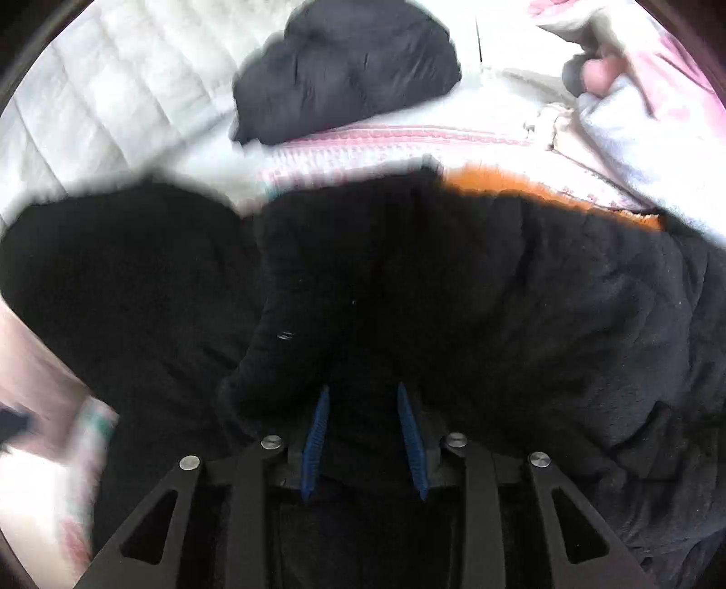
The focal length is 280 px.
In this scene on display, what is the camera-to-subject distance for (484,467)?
0.06 metres

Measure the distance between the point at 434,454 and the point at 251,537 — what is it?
1.97 inches

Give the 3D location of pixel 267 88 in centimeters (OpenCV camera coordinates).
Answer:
(-13.0, -30.0, 26.5)

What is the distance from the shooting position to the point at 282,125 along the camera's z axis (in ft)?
1.02

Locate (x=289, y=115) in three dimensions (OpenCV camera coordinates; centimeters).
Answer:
(-10.5, -27.4, 30.6)

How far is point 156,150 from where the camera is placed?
392mm

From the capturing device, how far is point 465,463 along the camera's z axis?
6.1cm

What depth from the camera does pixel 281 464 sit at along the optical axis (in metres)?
0.06

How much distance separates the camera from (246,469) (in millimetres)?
56

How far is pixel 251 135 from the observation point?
0.33 metres

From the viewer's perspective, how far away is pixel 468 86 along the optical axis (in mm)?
303

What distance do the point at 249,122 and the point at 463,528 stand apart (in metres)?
0.46

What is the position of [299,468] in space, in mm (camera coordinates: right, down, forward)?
(-17, 40, 63)

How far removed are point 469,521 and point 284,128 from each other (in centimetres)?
42.6

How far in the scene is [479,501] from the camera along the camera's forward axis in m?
0.05
